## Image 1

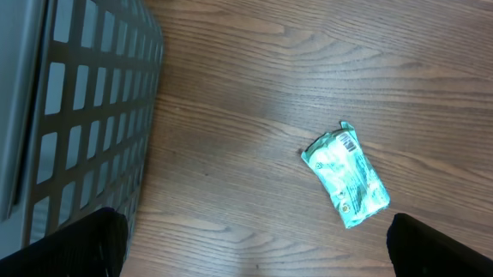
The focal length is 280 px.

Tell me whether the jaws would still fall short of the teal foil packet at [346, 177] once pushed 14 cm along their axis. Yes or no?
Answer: yes
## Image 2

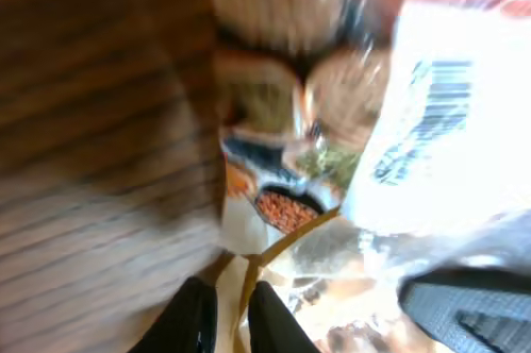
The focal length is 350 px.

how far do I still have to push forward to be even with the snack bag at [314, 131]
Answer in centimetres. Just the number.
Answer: 0.9
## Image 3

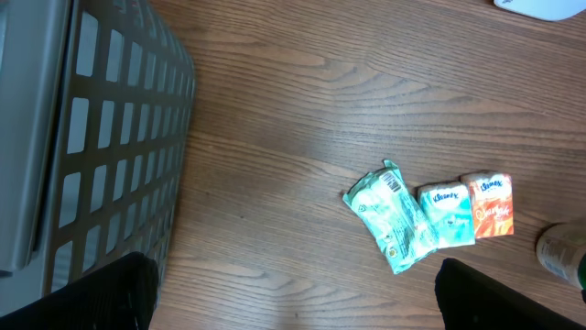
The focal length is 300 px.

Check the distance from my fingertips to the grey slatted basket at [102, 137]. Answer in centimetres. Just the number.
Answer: 12.7
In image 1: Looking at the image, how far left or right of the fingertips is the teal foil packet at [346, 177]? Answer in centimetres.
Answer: right by 11.8
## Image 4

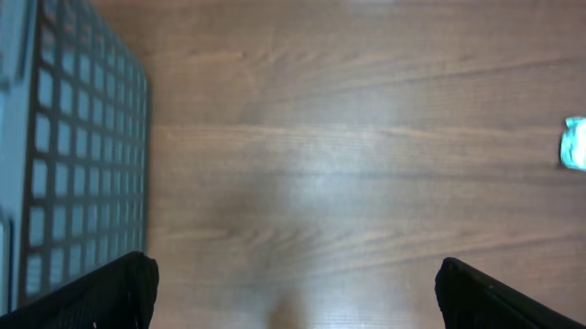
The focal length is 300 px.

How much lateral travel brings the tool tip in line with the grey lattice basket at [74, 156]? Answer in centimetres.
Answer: left by 20.0
